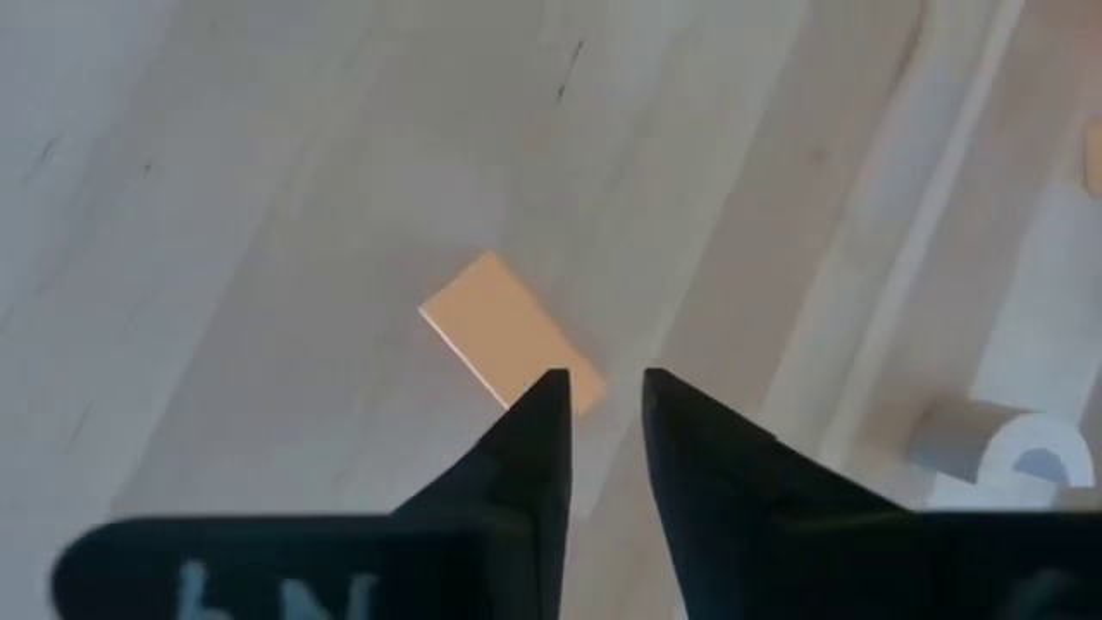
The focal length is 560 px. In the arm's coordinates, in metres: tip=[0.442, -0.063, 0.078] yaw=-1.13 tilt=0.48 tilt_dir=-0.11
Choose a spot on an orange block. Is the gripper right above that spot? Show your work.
Orange block: pixel (512, 333)
Spot straight below the gripper: (512, 374)
Gap right in the picture: about -0.002 m
Gap up in the picture: about 0.014 m
Picture right, in the arm's axes = (cos(yaw), sin(yaw)) = (cos(-1.13), sin(-1.13)) = (0.427, -0.904)
Picture up, in the arm's axes = (-sin(yaw), cos(yaw)) = (0.904, 0.427)
Move = gap right * picture right + gap up * picture up = -0.002 * (0.427, -0.904) + 0.014 * (0.904, 0.427) = (0.012, 0.008) m
New position = tip + move = (0.442, -0.063) + (0.012, 0.008) = (0.454, -0.055) m
Distance to move = sqrt(0.012^2 + 0.008^2) = 0.014 m
Lined up (within 0.02 m)? 0.014 < 0.02, so yes
